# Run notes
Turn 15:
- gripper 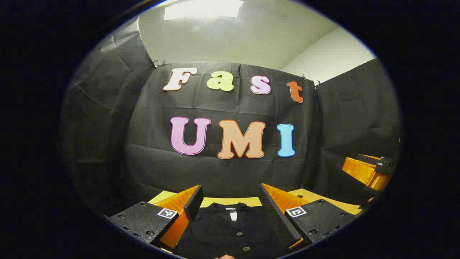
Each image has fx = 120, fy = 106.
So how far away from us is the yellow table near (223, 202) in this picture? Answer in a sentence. The camera is 23.0 in from the yellow table near (223, 202).
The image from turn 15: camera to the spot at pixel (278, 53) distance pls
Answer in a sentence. Its depth is about 62.5 in.
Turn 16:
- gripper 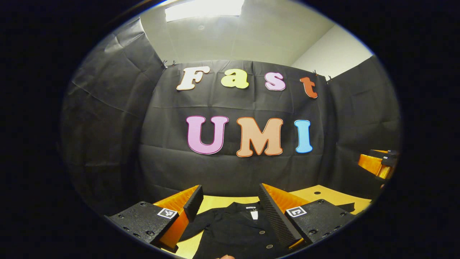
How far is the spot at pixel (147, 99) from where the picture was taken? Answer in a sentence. It's about 29.8 in away.
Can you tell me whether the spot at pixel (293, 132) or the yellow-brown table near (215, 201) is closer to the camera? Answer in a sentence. The yellow-brown table near (215, 201) is in front.
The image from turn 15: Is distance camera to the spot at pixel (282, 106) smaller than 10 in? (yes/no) No.
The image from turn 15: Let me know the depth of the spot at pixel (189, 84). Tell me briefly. Approximately 32.5 in.
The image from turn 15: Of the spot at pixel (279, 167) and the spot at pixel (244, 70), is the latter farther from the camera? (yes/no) Yes.
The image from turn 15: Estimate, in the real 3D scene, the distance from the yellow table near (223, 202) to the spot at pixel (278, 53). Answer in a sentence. It's about 104.8 in.
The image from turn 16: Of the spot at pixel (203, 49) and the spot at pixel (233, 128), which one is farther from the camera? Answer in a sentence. The spot at pixel (203, 49) is further.
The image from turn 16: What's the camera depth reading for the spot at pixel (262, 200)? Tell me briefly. 4.4 in.
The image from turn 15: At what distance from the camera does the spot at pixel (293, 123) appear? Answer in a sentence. It's roughly 32.0 in from the lens.
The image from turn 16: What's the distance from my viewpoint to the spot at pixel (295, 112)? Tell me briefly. Close to 29.7 in.
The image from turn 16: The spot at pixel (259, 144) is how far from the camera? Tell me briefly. Roughly 27.8 in.
